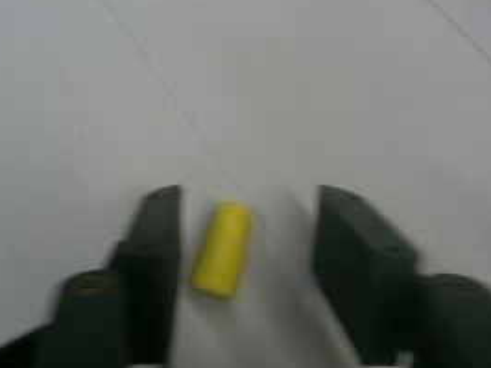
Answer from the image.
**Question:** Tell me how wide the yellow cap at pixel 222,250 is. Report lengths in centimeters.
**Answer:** 1.1 centimeters

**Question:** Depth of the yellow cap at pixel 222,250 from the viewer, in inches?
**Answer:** 3.9 inches

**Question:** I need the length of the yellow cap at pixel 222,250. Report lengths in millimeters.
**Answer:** 25 millimeters

